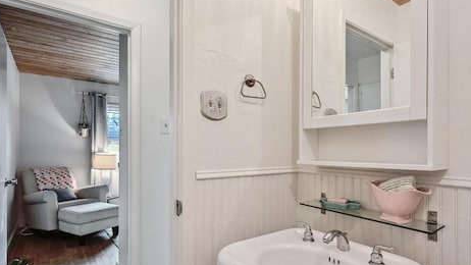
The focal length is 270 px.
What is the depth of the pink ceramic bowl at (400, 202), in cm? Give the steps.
Opposite edges: (371, 190), (431, 191)
Real size ≈ 21.6 cm
Size in pixels = sqrt((431 - 371)^2 + (191 - 190)^2) = 60 px
Distance from the camera = focal length * real size / size in pixels = 270 * 21.6 / 60 = 97.2 cm
